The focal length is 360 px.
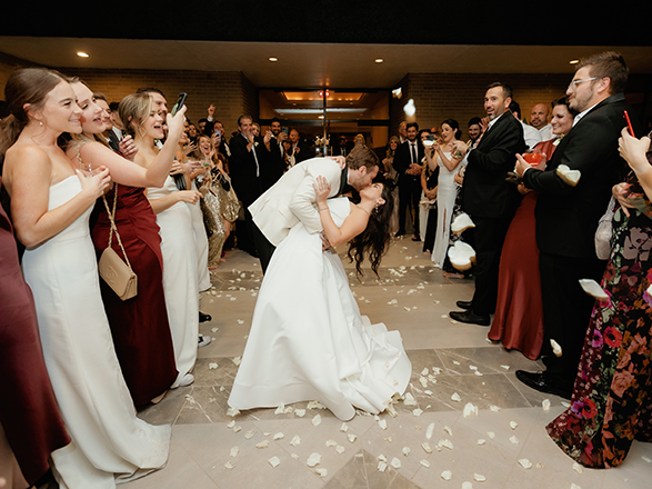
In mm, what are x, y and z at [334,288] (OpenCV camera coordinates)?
(56, 258, 2111)

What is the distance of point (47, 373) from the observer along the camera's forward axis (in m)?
1.37

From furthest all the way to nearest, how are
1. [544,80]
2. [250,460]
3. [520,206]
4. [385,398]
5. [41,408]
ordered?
[544,80]
[520,206]
[385,398]
[250,460]
[41,408]

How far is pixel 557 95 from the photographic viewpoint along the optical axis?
9.05 meters

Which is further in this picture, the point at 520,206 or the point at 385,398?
the point at 520,206

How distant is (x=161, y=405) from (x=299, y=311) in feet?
3.46

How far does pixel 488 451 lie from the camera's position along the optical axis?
176 cm

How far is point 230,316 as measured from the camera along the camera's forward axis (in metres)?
3.45

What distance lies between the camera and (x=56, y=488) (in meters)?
1.65

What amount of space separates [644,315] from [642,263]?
220mm

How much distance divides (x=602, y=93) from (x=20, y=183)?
2714mm

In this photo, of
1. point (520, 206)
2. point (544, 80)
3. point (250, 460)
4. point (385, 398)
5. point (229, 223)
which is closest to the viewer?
point (250, 460)

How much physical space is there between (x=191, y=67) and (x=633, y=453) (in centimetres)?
957

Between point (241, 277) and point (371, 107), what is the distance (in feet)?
29.5

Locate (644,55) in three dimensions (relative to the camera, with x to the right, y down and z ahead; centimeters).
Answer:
(656, -389, 711)

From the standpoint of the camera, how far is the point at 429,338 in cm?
293

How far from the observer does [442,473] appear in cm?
162

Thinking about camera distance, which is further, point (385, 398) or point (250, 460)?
point (385, 398)

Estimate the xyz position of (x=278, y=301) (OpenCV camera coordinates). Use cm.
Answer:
(-26, 31, 197)

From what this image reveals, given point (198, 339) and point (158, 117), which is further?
point (198, 339)

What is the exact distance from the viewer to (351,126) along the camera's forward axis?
11483 mm

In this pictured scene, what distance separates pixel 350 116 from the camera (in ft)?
37.7

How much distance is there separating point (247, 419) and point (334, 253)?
1.09m
